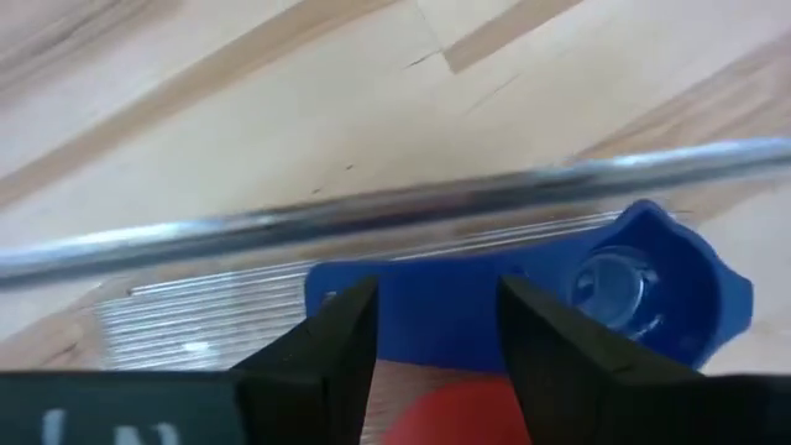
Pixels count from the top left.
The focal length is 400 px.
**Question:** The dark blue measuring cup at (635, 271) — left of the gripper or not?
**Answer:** No

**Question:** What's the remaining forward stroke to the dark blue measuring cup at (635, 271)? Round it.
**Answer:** Approx. 0.01 m

